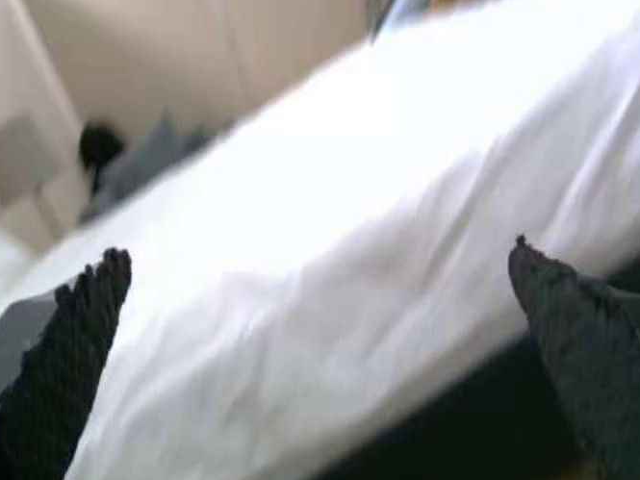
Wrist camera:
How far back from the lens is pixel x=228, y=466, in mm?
516
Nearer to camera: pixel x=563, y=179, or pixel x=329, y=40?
pixel x=563, y=179
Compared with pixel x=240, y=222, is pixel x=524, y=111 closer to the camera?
Yes
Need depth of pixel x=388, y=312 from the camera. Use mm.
516
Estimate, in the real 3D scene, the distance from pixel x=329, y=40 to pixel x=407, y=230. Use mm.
2416
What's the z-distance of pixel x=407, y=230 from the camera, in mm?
517
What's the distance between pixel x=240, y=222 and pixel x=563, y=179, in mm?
427
